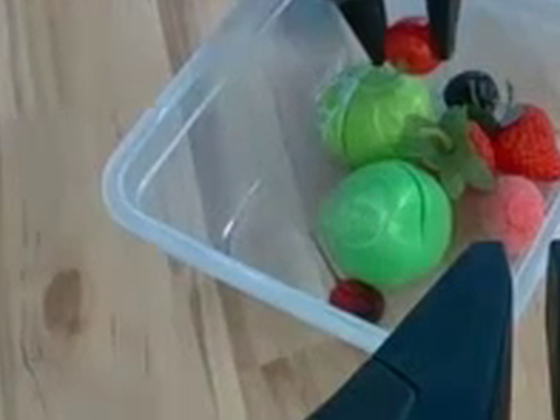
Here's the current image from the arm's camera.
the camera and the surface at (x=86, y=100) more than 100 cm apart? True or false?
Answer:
false
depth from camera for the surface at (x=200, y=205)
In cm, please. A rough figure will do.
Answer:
44
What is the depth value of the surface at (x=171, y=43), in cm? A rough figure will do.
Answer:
50
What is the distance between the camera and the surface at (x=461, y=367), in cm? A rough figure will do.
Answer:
7
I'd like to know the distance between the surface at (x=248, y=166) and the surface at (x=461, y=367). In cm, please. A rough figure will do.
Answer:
37
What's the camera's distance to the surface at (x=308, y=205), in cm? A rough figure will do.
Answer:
42
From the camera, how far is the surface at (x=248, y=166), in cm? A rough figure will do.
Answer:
44
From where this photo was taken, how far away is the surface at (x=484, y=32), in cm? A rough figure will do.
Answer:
45
